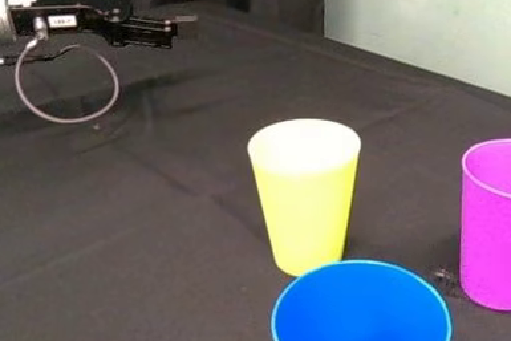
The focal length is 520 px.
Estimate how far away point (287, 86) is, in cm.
58.9
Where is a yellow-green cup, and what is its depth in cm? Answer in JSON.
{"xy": [304, 161], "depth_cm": 33.0}
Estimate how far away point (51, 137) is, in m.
0.51
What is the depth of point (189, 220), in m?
0.38
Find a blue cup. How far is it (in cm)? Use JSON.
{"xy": [360, 328], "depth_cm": 22.9}
